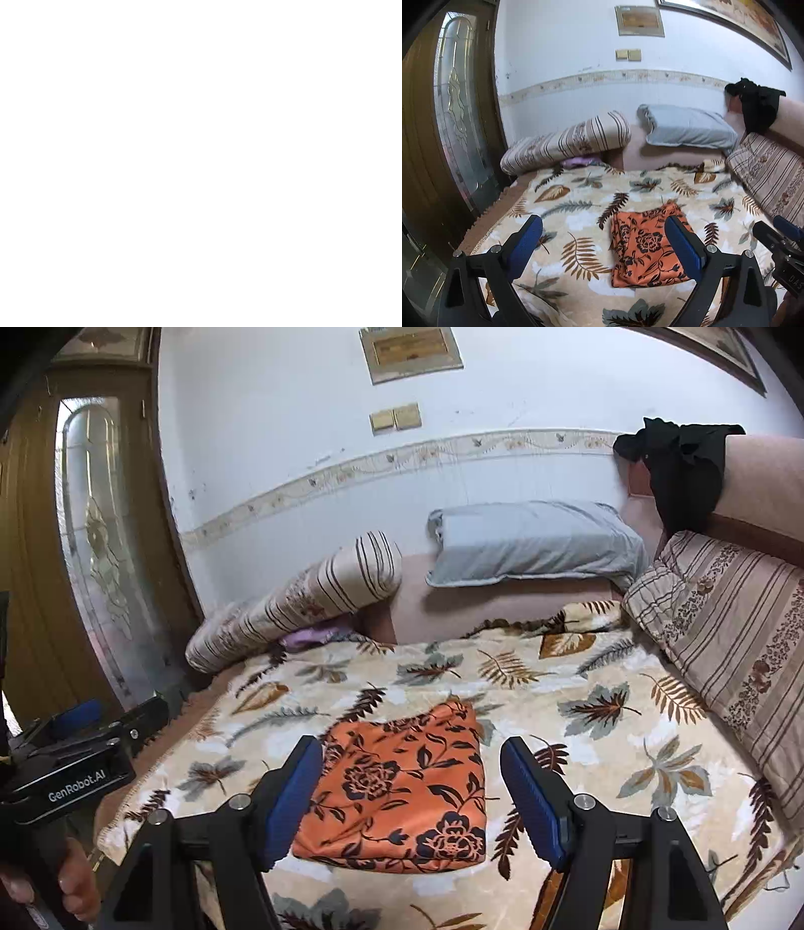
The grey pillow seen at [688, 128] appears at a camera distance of 67.5 centimetres.
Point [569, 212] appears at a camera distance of 56.1 centimetres.
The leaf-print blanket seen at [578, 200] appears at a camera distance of 62.5 centimetres.
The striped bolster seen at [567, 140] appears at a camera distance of 69.8 centimetres.
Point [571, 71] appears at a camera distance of 90.9 centimetres.
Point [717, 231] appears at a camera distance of 39.9 centimetres.
